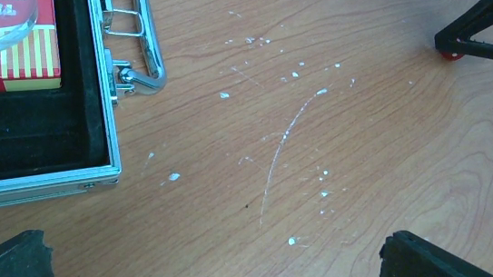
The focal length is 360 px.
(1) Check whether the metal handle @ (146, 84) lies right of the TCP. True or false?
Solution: false
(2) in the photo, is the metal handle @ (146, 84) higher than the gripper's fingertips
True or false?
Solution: true
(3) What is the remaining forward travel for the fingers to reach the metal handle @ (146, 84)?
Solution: 12.0 centimeters
